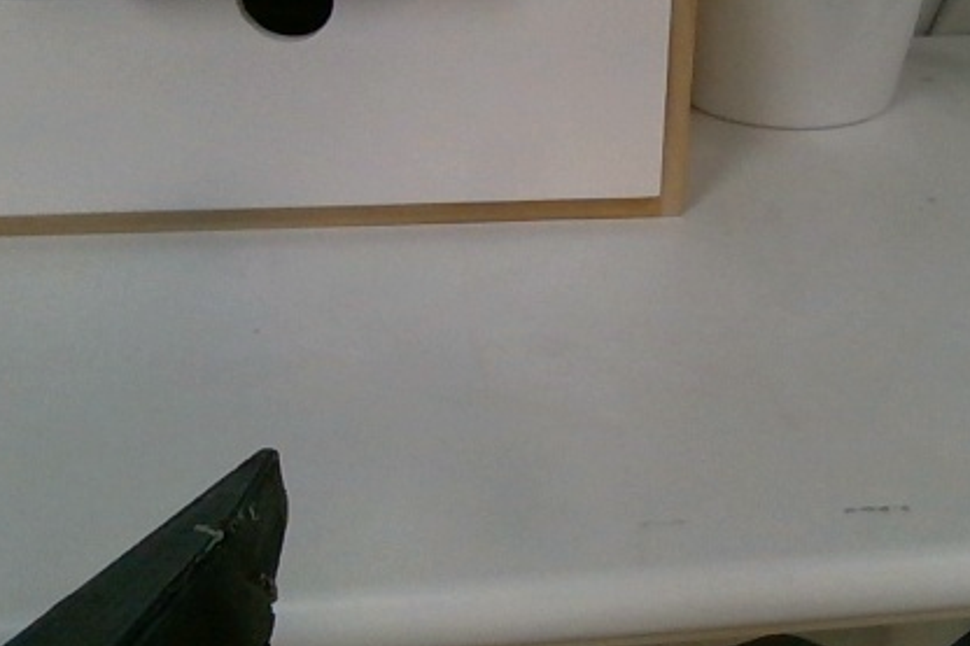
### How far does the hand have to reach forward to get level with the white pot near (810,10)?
Something like 42.7cm.

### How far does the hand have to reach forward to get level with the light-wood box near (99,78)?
Something like 30.6cm.

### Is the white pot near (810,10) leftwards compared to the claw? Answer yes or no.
No

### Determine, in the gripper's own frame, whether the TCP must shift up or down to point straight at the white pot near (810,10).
For pointing at the white pot near (810,10), the required vertical shift in the gripper's frame is down.

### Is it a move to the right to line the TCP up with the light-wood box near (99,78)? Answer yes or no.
No

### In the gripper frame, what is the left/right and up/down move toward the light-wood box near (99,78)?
It's 21.0cm left and 5.9cm down in the gripper's frame.

